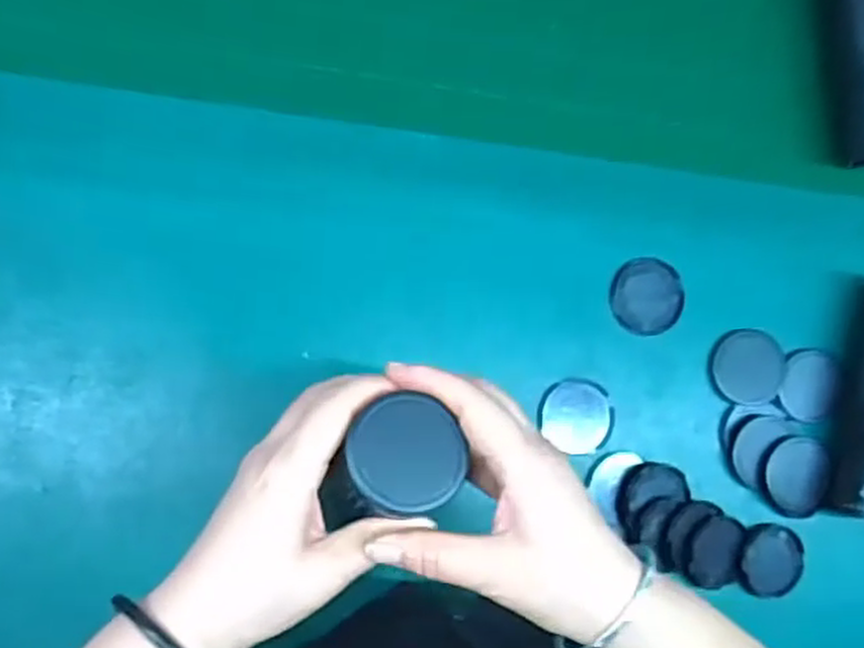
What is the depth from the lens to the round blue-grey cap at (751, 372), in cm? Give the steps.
Opposite edges: (707, 368), (785, 368)
Real size across the view: about 5.2 cm
Size in pixels = 785 - 707 = 78 px
Focal length: about 810 px
Depth = focal length * real size / size in pixels = 810 * 5.2 / 78 = 54.0 cm
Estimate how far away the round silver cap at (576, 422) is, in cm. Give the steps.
Opposite edges: (576, 378), (576, 456)
Real size across the view: about 5.0 cm
Size in pixels = 456 - 378 = 78 px
Depth = focal length * real size / size in pixels = 810 * 5.0 / 78 = 51.9 cm
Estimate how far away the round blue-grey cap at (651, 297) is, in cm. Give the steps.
Opposite edges: (646, 257), (646, 336)
Real size across the view: about 5.2 cm
Size in pixels = 336 - 257 = 79 px
Depth = focal length * real size / size in pixels = 810 * 5.2 / 79 = 53.3 cm
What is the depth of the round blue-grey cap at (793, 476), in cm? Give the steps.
Opposite edges: (793, 434), (793, 518)
Real size across the view: about 5.6 cm
Size in pixels = 518 - 434 = 84 px
Depth = focal length * real size / size in pixels = 810 * 5.6 / 84 = 54.0 cm
